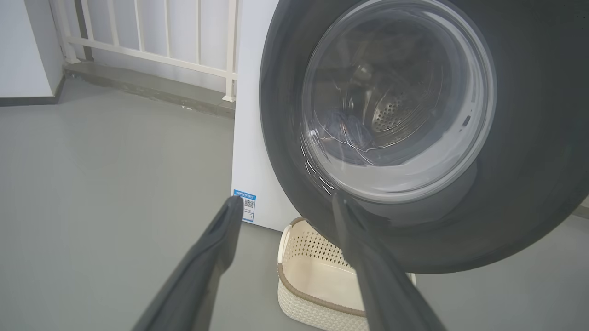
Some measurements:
1. What distance is the point at (120, 25) from the camera at?
Options: 44 inches | 81 inches
44 inches
2. I'd like the distance from the camera to the point at (488, 40).
Options: 21 inches | 13 inches
13 inches
3. From where this photo was taken, how far away is the point at (188, 24)?
Options: 43 inches | 131 inches | 75 inches | 231 inches
43 inches
4. Depth ordering question: the point at (518, 264) in front of the point at (125, 118) relative to the camera?
Options: No | Yes
Yes
5. How far is the point at (158, 20) from me, looking through this camera?
Options: 17 inches | 43 inches | 27 inches
43 inches
